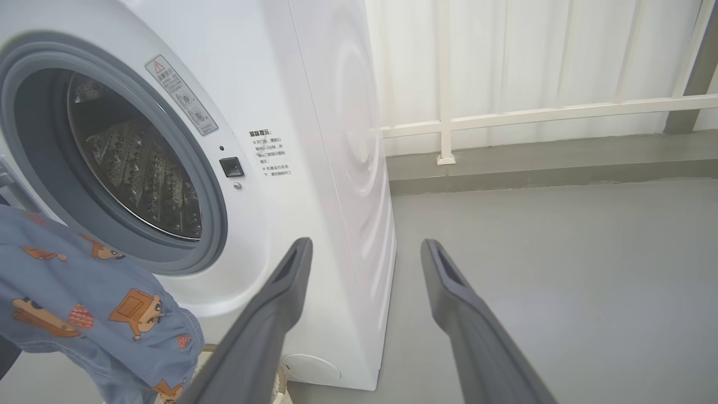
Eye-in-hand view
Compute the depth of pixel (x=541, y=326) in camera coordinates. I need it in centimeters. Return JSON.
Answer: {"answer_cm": 53.4}
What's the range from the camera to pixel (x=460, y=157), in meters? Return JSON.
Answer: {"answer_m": 1.076}
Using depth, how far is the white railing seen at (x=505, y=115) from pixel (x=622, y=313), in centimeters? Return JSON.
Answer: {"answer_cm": 66.5}
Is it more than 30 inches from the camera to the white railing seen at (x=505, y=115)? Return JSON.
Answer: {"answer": true}
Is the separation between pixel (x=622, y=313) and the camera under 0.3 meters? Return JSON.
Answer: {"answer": false}
